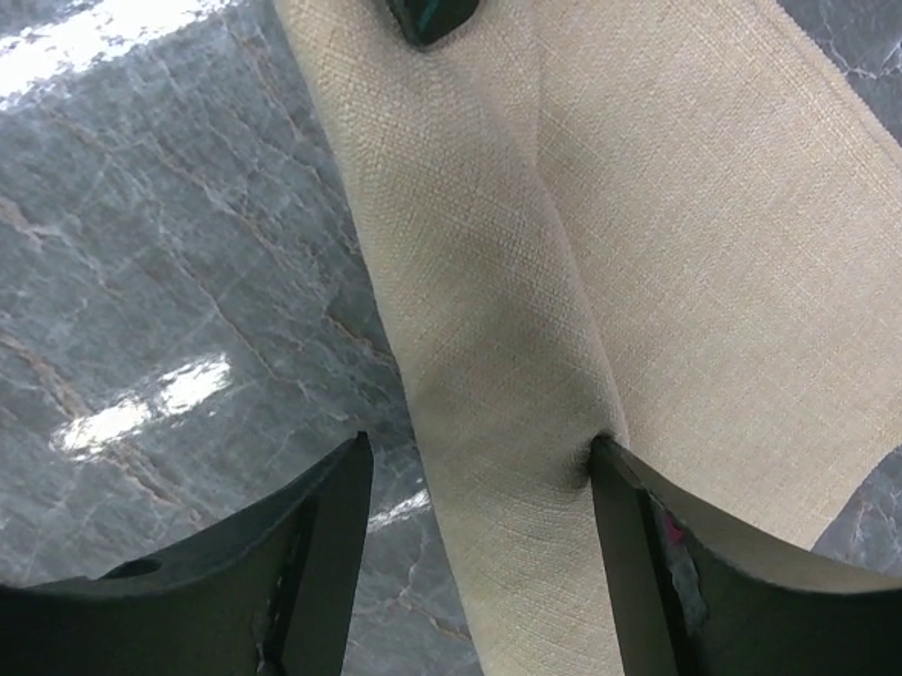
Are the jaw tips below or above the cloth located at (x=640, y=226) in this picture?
below
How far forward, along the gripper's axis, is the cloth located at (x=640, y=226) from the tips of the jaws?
4.7 centimeters
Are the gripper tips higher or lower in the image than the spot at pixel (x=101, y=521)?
higher
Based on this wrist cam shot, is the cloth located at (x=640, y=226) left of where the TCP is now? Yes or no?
no
